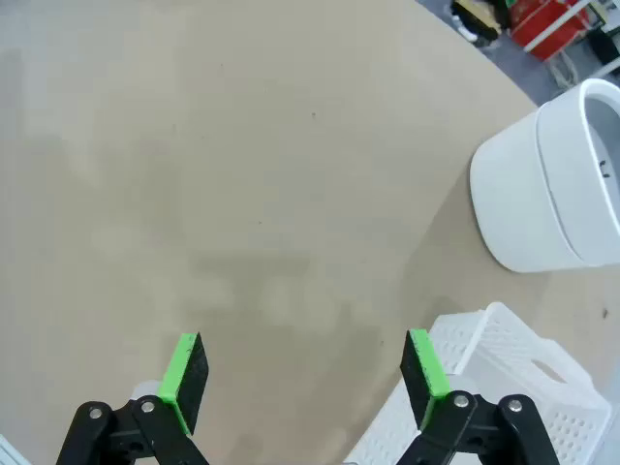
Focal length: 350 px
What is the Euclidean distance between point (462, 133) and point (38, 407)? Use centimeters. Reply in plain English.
About 43.8cm apart.
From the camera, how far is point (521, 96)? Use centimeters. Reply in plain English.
Its depth is about 32.4cm.
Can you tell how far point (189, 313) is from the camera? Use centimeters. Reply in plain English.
It's about 23.3cm away.
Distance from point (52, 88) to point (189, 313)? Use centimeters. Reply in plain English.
My estimate is 23.3cm.
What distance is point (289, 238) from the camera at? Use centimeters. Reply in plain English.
The depth is 25.3cm.
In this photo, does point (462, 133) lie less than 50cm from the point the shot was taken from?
yes
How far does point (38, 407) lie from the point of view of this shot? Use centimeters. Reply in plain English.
Point (38, 407) sits about 19.7cm away.
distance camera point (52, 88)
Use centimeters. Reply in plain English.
Looks like 22.9cm.
